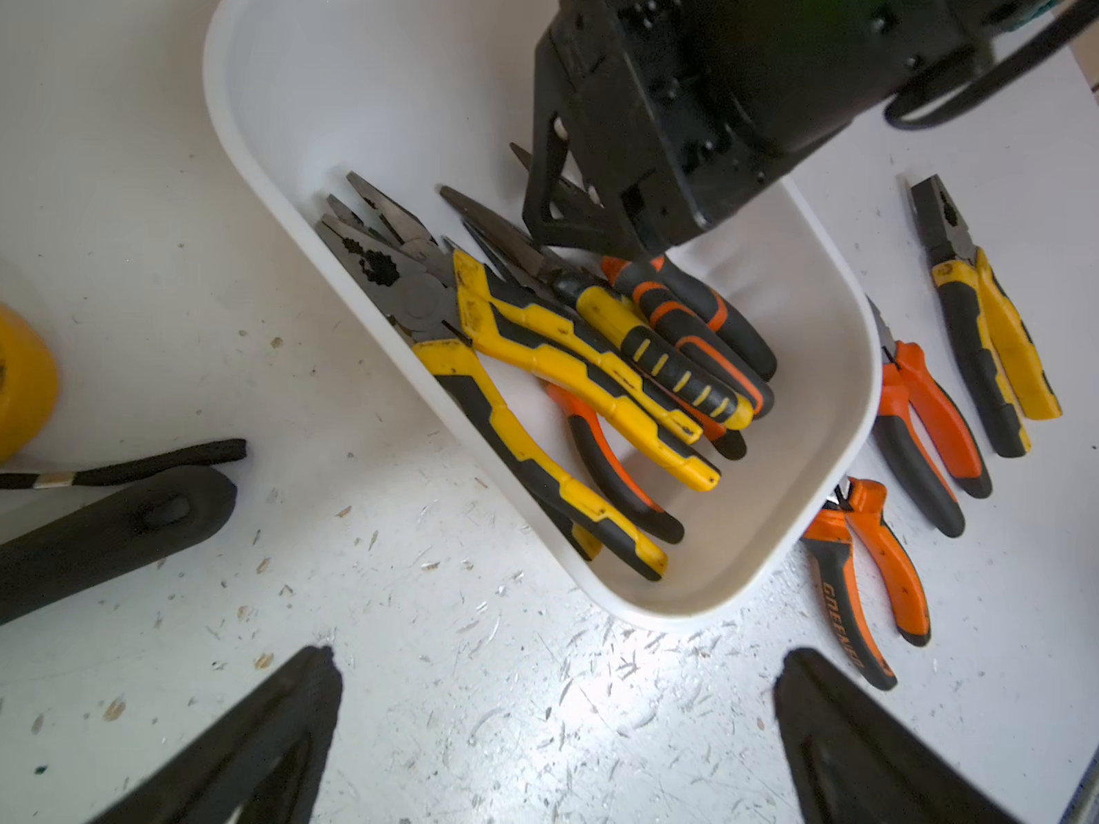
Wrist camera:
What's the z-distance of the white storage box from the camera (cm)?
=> Close to 20.1 cm.
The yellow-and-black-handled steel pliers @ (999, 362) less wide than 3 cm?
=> No
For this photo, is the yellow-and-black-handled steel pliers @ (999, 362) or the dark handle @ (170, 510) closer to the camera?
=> Going with the dark handle.
